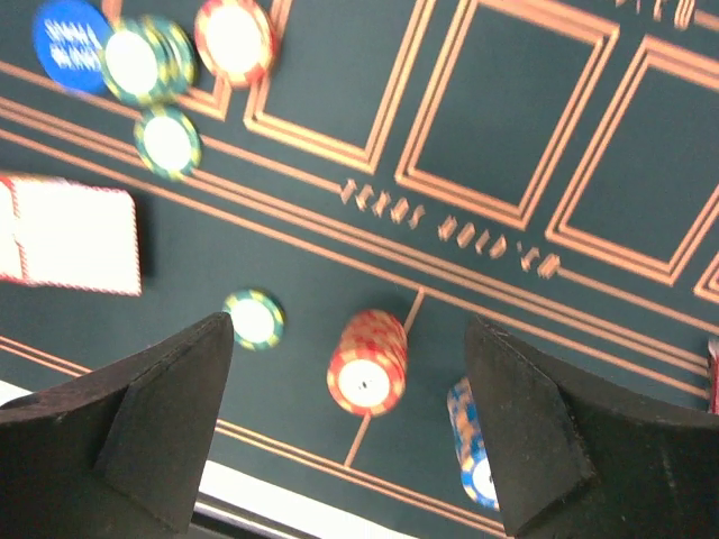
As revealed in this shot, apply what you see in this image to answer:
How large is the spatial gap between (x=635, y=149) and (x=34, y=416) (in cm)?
27.0

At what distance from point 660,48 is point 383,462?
297 mm

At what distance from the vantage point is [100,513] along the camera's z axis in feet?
0.242

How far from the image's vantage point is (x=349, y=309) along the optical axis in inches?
11.07

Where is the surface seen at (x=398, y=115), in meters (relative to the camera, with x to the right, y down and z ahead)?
(0.022, -0.083, 0.241)

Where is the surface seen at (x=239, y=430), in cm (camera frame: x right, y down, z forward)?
(-8.6, 11.9, 32.3)

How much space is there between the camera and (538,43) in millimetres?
222

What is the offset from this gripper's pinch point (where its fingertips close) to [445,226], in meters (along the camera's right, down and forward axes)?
(0.054, -0.043, 0.108)

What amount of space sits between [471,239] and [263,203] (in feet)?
0.410

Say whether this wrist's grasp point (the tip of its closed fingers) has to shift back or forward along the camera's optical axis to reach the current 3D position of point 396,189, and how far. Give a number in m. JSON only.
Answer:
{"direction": "forward", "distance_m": 0.105}

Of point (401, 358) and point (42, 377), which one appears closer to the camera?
point (401, 358)

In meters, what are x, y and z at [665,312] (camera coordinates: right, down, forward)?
(0.181, 0.026, 0.257)

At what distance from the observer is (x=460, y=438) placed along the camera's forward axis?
24.6cm

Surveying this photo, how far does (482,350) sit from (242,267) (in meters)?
0.189

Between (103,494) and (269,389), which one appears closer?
(103,494)

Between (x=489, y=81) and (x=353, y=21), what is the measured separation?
0.255 ft

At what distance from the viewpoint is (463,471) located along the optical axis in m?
0.230

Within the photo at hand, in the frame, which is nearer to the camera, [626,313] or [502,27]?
[502,27]

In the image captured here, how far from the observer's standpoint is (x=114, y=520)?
0.255ft

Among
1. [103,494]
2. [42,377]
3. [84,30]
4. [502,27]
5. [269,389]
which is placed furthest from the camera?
[42,377]

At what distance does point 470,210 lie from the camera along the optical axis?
0.828 feet

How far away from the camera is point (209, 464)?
0.337 m

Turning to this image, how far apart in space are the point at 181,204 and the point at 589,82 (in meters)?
0.240

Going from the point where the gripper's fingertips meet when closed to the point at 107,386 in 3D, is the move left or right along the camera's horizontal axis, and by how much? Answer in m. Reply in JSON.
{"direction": "left", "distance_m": 0.044}

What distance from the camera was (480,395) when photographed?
0.132 meters

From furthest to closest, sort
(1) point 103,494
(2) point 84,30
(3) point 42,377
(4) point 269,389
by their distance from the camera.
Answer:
(3) point 42,377 > (4) point 269,389 > (2) point 84,30 > (1) point 103,494

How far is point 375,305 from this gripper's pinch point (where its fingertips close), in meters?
0.130
